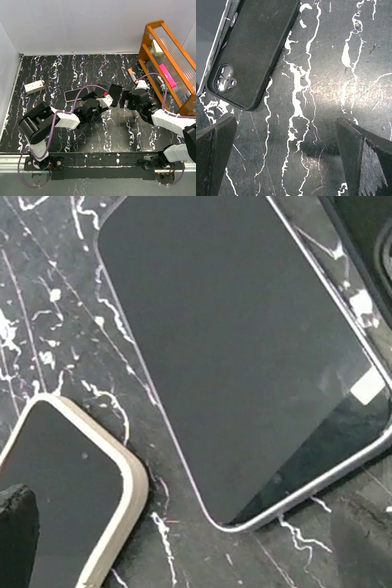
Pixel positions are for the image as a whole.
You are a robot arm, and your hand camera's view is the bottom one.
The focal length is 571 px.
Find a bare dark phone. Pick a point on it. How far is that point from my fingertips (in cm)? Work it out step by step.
Where the fingertips would meet: at (181, 502), depth ≈ 14.9 cm
Bare dark phone: at (249, 324), depth ≈ 18.5 cm
Ahead = object depth - fingertip depth = 18.5 - 14.9 = 3.6 cm
Right of the fingertips ≈ 2.1 cm
Down from the fingertips ≈ -5.4 cm
Distance = sqrt(ahead^2 + right^2 + down^2) = sqrt(3.6^2 + 2.1^2 + (-5.4)^2) = 6.8 cm
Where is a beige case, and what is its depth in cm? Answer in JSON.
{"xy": [65, 508], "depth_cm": 22.3}
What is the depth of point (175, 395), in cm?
20.0
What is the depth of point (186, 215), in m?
0.212
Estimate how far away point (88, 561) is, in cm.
21.0
